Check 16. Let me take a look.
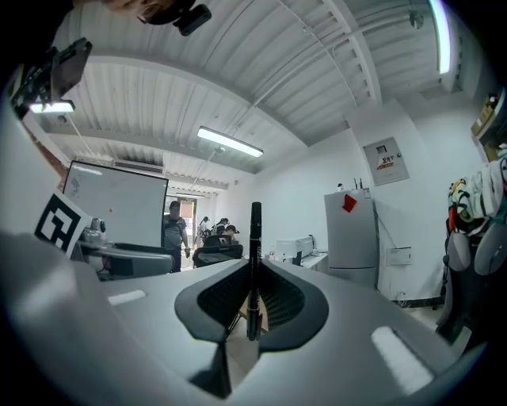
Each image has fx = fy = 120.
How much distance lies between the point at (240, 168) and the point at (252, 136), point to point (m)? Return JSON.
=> {"result_m": 1.08}
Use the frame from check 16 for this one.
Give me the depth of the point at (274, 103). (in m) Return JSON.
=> {"result_m": 1.43}
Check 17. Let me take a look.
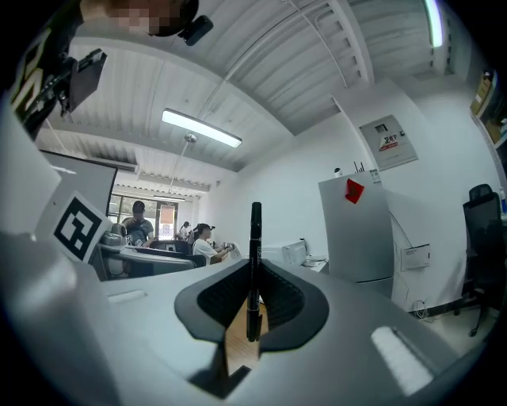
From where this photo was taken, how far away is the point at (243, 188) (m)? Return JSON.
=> {"result_m": 2.65}
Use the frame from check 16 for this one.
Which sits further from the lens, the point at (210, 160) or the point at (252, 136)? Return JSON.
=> {"result": "point at (210, 160)"}
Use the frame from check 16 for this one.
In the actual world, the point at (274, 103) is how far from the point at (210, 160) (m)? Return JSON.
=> {"result_m": 1.83}
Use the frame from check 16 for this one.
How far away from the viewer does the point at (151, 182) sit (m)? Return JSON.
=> {"result_m": 1.01}
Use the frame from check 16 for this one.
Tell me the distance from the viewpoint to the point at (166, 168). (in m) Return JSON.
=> {"result_m": 3.00}
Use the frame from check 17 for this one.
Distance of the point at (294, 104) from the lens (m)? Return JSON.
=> {"result_m": 1.43}
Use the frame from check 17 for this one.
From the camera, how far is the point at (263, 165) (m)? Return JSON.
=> {"result_m": 2.29}
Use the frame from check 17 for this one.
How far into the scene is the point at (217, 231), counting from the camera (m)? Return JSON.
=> {"result_m": 3.33}
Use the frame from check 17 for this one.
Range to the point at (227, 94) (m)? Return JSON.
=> {"result_m": 1.24}
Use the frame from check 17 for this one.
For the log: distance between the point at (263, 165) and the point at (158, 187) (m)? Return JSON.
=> {"result_m": 3.96}
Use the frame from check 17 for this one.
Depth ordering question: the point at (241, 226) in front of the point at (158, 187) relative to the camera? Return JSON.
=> {"result": true}
